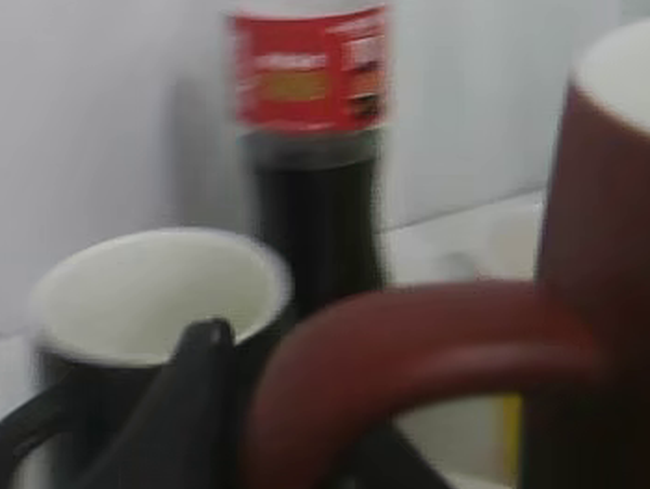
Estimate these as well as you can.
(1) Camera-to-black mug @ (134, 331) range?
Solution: 32 cm
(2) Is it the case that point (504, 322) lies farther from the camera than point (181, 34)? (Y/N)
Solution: N
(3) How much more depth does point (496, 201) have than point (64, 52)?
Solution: 17 cm
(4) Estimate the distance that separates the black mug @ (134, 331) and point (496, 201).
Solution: 30 cm
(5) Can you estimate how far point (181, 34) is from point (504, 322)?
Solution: 35 cm
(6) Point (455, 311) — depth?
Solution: 9 cm
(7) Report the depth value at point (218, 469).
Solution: 9 cm
